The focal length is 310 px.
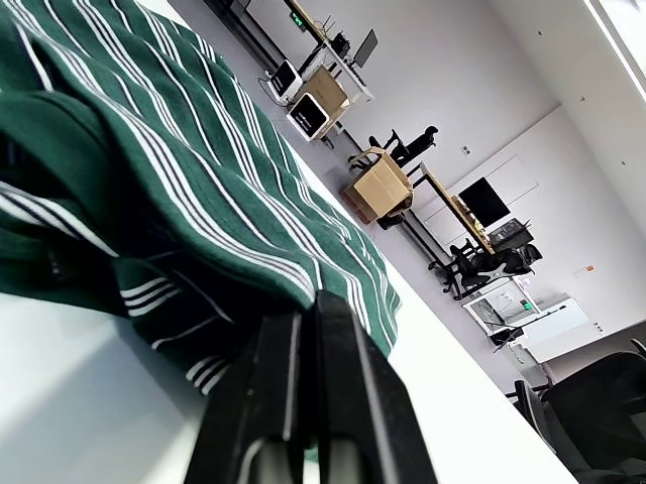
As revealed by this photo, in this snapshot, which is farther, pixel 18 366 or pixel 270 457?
pixel 18 366

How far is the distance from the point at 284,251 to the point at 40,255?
0.275 feet

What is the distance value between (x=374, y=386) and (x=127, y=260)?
0.099m

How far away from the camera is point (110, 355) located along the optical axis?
0.369ft

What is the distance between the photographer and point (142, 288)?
0.113 metres

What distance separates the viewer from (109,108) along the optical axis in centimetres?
11.5

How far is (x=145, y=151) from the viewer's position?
11.1 centimetres

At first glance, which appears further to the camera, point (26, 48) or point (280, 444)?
point (26, 48)

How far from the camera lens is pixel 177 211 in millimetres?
105

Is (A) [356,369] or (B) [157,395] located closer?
(A) [356,369]

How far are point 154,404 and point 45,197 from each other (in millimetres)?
83

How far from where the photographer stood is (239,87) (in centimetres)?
28.5

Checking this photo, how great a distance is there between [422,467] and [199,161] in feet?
0.411

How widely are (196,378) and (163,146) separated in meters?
0.088

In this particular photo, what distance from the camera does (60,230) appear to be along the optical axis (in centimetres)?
10.5

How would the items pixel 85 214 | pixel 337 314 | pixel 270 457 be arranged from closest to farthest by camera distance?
1. pixel 270 457
2. pixel 337 314
3. pixel 85 214

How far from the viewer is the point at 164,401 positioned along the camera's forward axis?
0.117 metres

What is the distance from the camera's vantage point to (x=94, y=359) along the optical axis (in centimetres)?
10.9

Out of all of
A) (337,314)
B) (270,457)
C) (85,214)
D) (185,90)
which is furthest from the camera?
(185,90)

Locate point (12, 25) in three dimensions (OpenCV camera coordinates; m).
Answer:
(-0.125, -0.097, 0.118)

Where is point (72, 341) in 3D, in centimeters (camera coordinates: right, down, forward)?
(-8.7, 2.7, 10.7)

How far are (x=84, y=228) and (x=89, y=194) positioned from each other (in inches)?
0.48

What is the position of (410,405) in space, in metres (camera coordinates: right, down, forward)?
(0.018, 0.028, 0.060)
